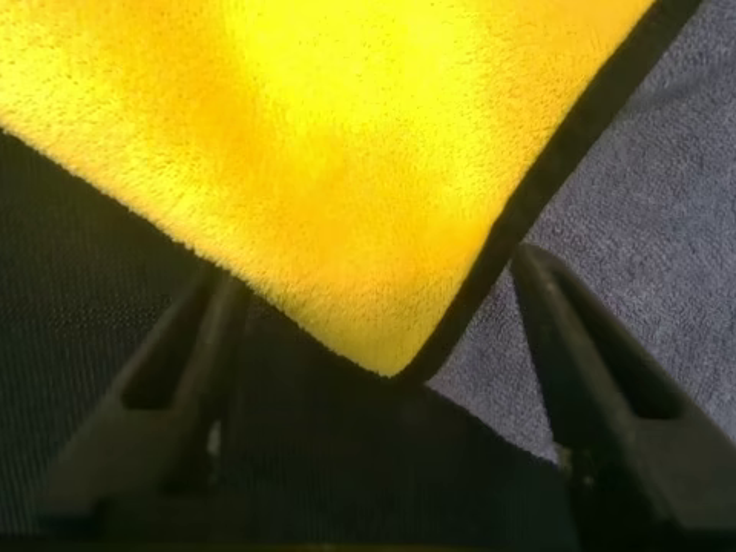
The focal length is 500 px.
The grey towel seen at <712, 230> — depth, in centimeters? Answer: Estimated at 17.4 cm.
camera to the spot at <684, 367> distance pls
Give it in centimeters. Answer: Maybe 17.6 cm.
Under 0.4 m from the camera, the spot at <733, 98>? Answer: Yes
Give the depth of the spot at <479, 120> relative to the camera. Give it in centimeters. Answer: Around 13.9 cm.
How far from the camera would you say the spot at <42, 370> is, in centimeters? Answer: The spot at <42, 370> sits about 13.3 cm away.
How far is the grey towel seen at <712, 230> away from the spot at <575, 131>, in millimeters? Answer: About 64 mm, straight-line.
